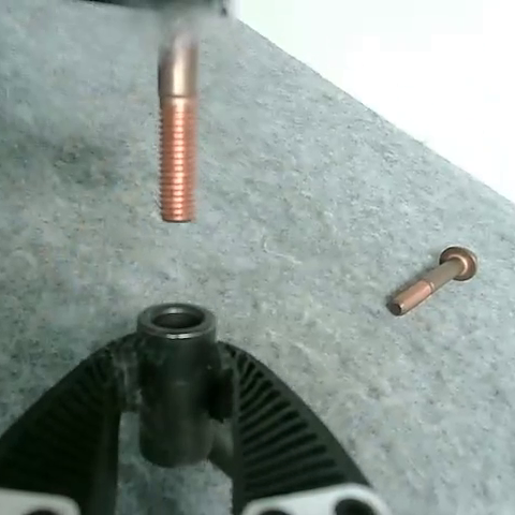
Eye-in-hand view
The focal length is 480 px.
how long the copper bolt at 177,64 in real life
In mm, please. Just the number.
43

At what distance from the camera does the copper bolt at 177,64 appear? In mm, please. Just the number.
113

